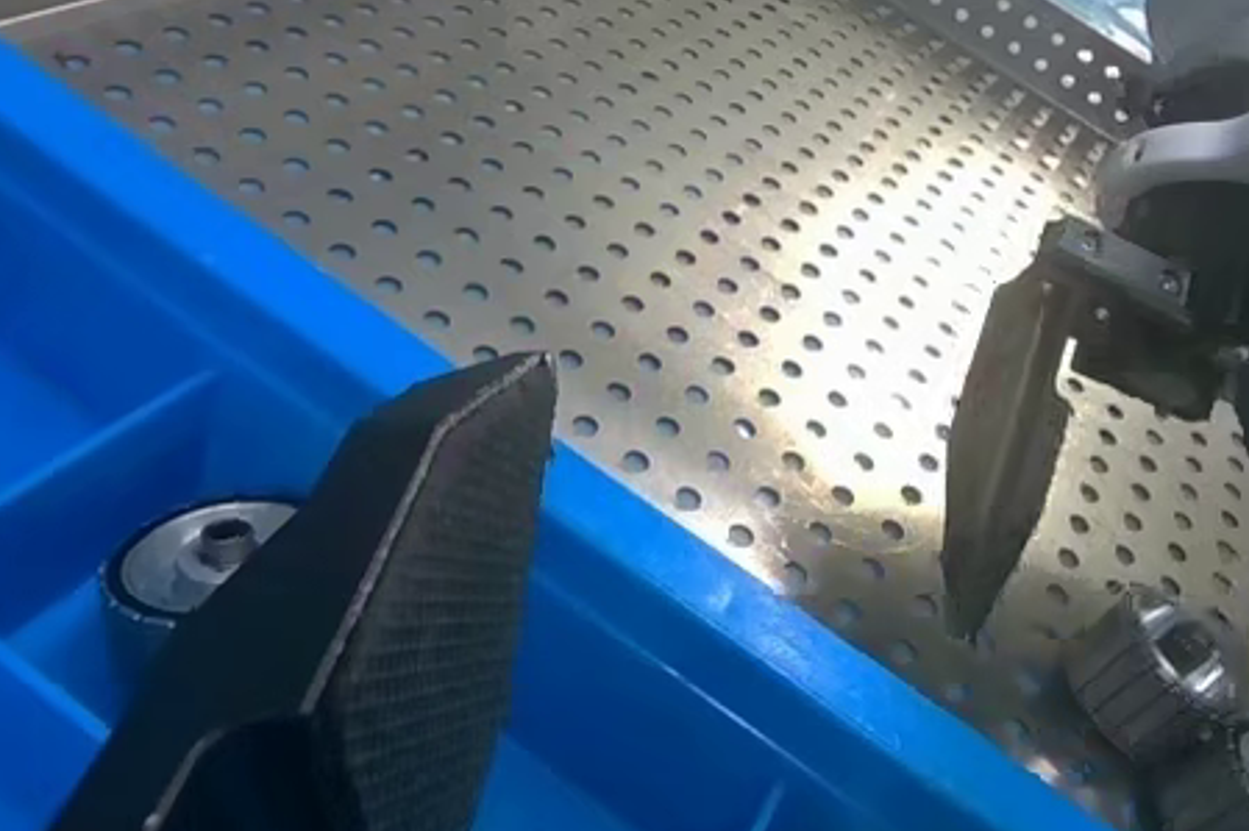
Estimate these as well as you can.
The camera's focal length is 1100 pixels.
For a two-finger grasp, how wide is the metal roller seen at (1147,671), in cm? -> The real-world width of the metal roller seen at (1147,671) is close to 3.4 centimetres.
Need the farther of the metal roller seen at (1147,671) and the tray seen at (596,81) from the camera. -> Seen from the camera, of the metal roller seen at (1147,671) and the tray seen at (596,81) the further one is the tray.
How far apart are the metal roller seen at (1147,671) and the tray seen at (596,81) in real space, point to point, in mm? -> In the real scene, the metal roller seen at (1147,671) and the tray seen at (596,81) are separated by 240 millimetres, point to point.
